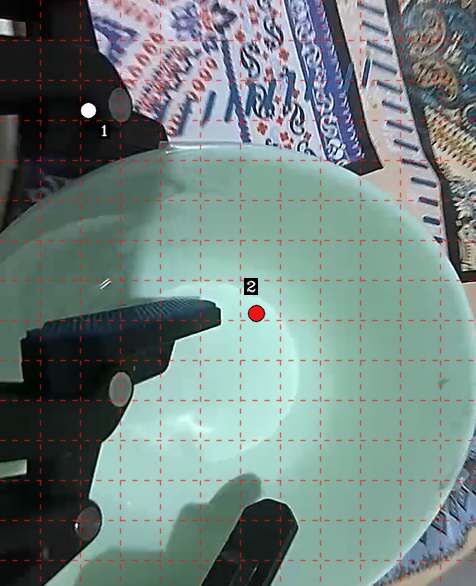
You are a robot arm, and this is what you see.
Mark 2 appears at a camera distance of 13 centimeters.
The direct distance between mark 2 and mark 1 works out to 8 centimeters.
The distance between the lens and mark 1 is 7 centimeters.
